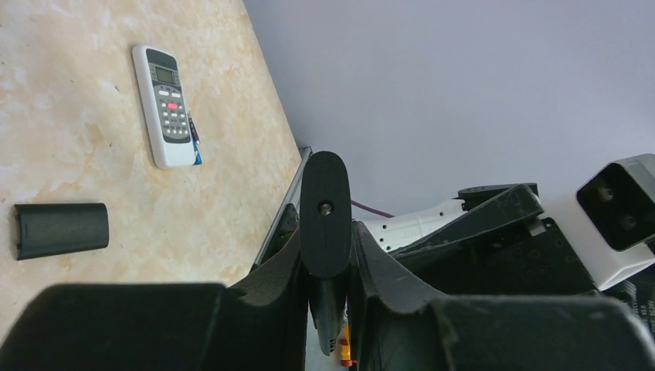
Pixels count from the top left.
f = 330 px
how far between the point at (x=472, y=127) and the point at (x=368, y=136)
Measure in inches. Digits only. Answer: 9.2
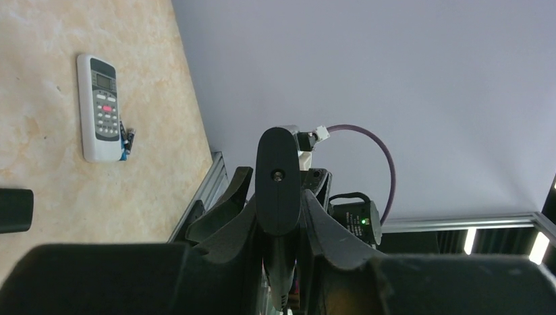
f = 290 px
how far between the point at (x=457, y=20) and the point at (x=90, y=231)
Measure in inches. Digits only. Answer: 31.2
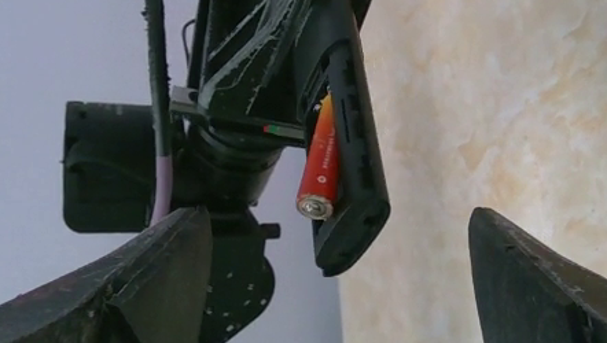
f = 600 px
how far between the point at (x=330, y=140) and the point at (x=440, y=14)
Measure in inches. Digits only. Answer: 15.9
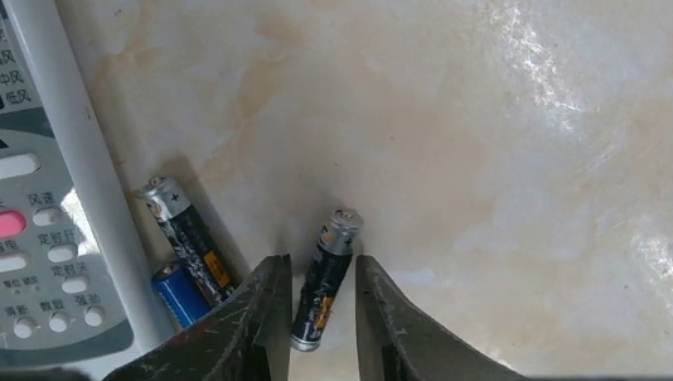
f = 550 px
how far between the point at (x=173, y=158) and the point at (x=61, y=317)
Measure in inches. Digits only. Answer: 1.9
